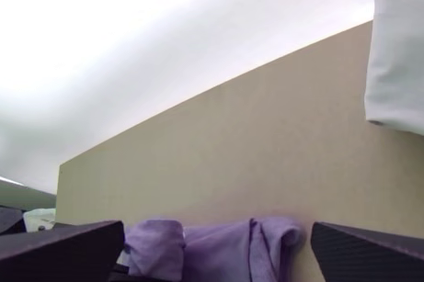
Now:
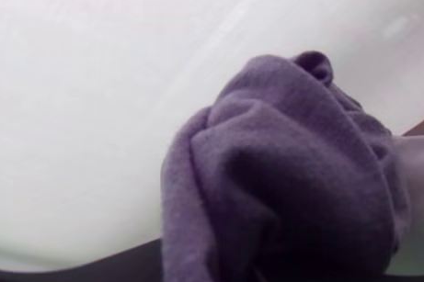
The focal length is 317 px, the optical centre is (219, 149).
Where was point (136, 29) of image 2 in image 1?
out of view
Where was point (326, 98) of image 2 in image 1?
moved
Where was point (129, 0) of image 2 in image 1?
out of view
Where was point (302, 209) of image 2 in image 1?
moved
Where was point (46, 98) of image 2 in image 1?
out of view
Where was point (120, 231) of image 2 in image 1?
[92, 76]
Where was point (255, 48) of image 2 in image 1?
out of view
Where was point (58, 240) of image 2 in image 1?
[16, 84]
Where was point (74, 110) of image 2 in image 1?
out of view
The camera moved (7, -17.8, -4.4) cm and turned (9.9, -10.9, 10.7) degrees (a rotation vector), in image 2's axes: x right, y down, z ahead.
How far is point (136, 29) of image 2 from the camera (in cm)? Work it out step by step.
Same point in image 1: out of view, so can't triangulate
Depth by eye ≈ 26.7 cm
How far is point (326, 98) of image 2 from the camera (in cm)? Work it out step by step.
Same point in image 1: it moved, so can't triangulate
Depth by eye ≈ 8.4 cm
